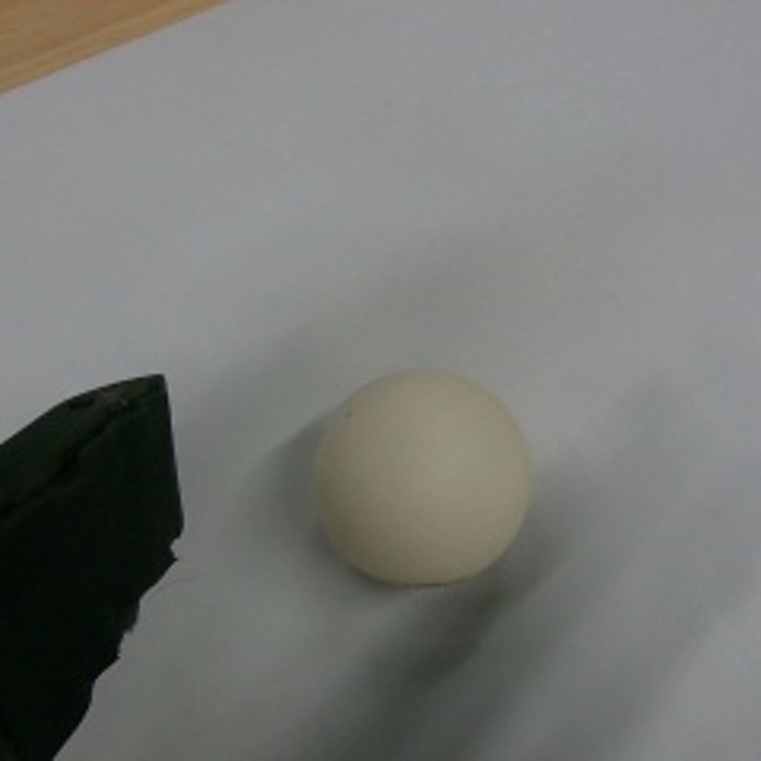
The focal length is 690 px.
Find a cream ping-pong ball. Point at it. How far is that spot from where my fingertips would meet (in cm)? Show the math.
Where the fingertips would meet: at (502, 427), depth ≈ 11.4 cm
Cream ping-pong ball: at (423, 470), depth ≈ 11.3 cm
Forward = object depth − fingertip depth = 11.3 − 11.4 = -0.1 cm
Right of the fingertips ≈ -1.3 cm
Down from the fingertips ≈ 0.7 cm
Total distance = √(forward² + right² + down²) = √((-0.1)² + (-1.3)² + 0.7²) = 1.5 cm
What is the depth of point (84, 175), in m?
0.18
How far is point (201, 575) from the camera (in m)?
0.14
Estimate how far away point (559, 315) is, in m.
0.17
